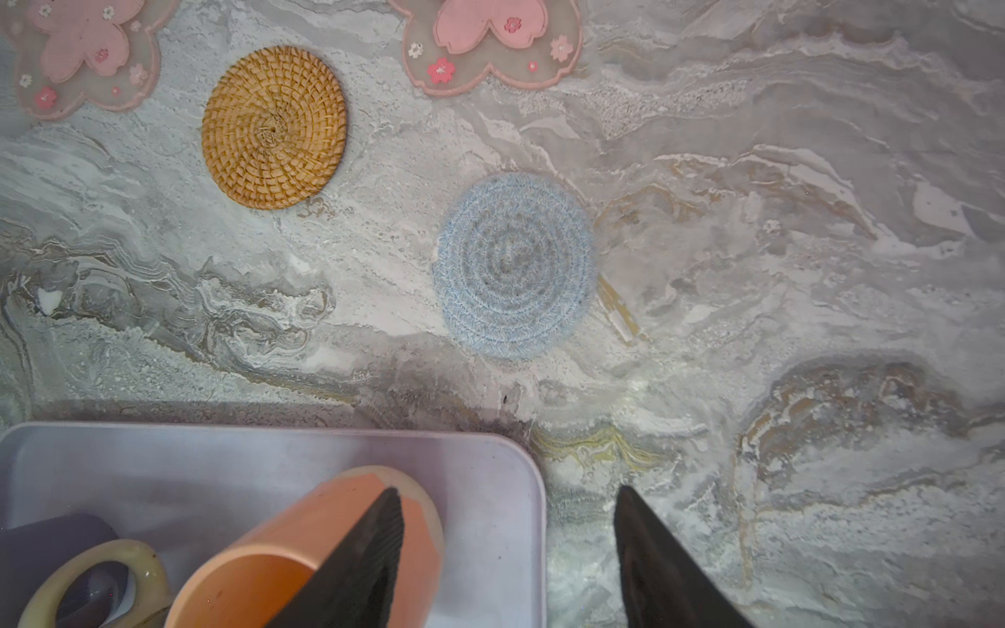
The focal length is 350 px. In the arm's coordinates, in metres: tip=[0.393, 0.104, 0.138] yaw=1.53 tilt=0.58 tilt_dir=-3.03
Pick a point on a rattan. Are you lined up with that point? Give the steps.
Rattan: pixel (274, 121)
Going straight down, the gripper lands at: (523, 419)
Error right in the picture ≈ -0.173 m
Error up in the picture ≈ 0.186 m
Picture right, in the arm's axes = (cos(yaw), sin(yaw)) = (cos(1.53), sin(1.53)) = (0.041, 0.999)
Picture up, in the arm's axes = (-sin(yaw), cos(yaw)) = (-0.999, 0.041)
Move = error right × picture right + error up × picture up = -0.173 × (0.041, 0.999) + 0.186 × (-0.999, 0.041) = (-0.193, -0.165) m
Goal = tip + move = (0.393, 0.104) + (-0.193, -0.165) = (0.200, -0.061) m
Distance to move = √((-0.193)² + (-0.165)²) = 0.254 m
Lined up (within 0.02 m)? 0.254 ≥ 0.02, so no
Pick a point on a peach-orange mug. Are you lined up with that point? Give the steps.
Peach-orange mug: pixel (246, 583)
Going straight down, the gripper lands at: (523, 419)
Error right in the picture ≈ -0.125 m
Error up in the picture ≈ -0.060 m
Picture right, in the arm's axes = (cos(yaw), sin(yaw)) = (cos(1.53), sin(1.53)) = (0.041, 0.999)
Picture up, in the arm's axes = (-sin(yaw), cos(yaw)) = (-0.999, 0.041)
Move = error right × picture right + error up × picture up = -0.125 × (0.041, 0.999) + (-0.060) × (-0.999, 0.041) = (0.055, -0.127) m
Goal = tip + move = (0.393, 0.104) + (0.055, -0.127) = (0.448, -0.023) m
Distance to move = √(0.055² + (-0.127)²) = 0.138 m
Lined up (within 0.02 m)? 0.138 ≥ 0.02, so no
